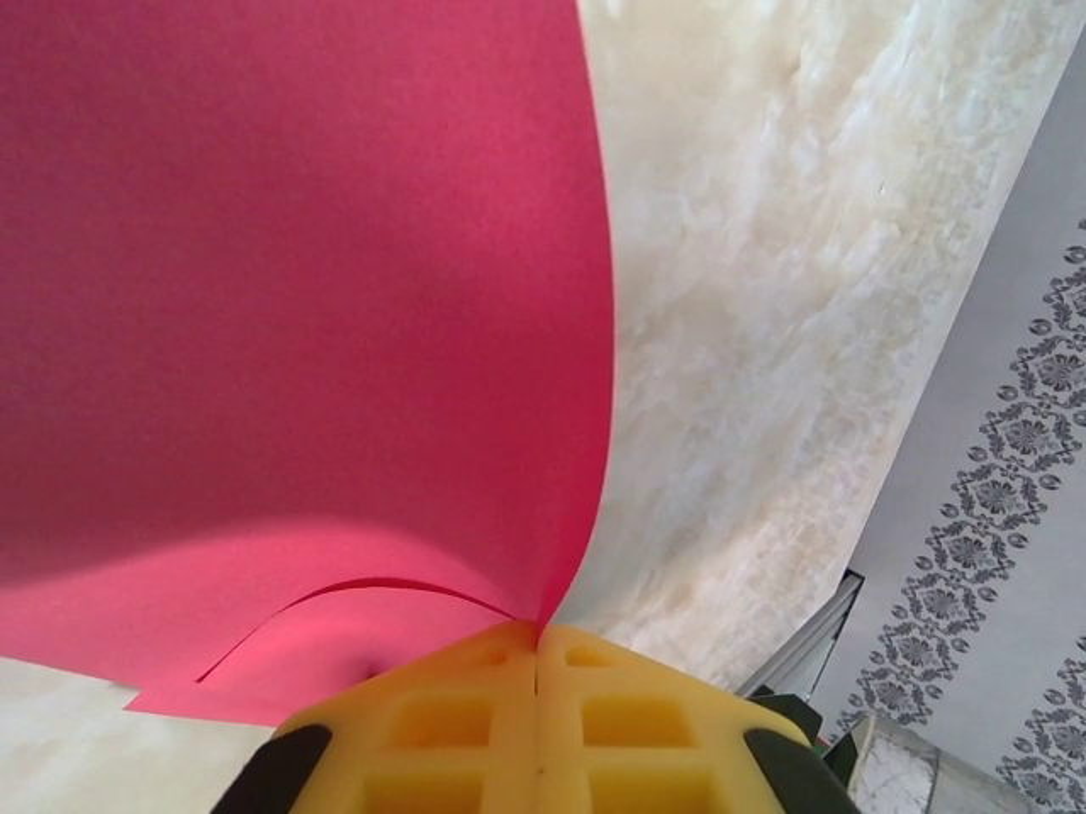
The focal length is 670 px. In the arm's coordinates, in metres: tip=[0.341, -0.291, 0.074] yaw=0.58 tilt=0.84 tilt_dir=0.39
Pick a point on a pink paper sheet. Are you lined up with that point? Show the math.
Pink paper sheet: at (307, 275)
Where the gripper would land, going straight down: (313, 476)
Gap right in the picture ~ 0.007 m
Gap up in the picture ~ 0.038 m
Picture right, in the arm's axes = (cos(yaw), sin(yaw)) = (cos(0.58), sin(0.58)) = (0.836, 0.548)
Picture up, in the arm's axes = (-sin(yaw), cos(yaw)) = (-0.548, 0.836)
Move = gap right * picture right + gap up * picture up = 0.007 * (0.836, 0.548) + 0.038 * (-0.548, 0.836) = (-0.015, 0.036) m
Target = tip + move = (0.341, -0.291) + (-0.015, 0.036) = (0.326, -0.255) m
Distance to move = sqrt((-0.015)**2 + 0.036**2) = 0.039 m
Lined up (within 0.02 m)? 0.039 >= 0.02, so no
